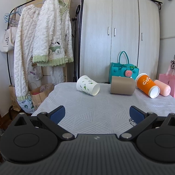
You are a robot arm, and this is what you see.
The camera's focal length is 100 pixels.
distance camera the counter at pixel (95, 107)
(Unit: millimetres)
Approximately 318 millimetres.
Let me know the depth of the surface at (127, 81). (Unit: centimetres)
That's 39.1 centimetres.
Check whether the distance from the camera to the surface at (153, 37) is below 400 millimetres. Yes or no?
No
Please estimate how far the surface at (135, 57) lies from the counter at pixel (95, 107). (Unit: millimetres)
That's roughly 1009 millimetres.
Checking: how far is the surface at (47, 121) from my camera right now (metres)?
Somewhere near 0.080 metres.
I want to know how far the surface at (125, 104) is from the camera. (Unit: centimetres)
It's roughly 33.7 centimetres from the lens.
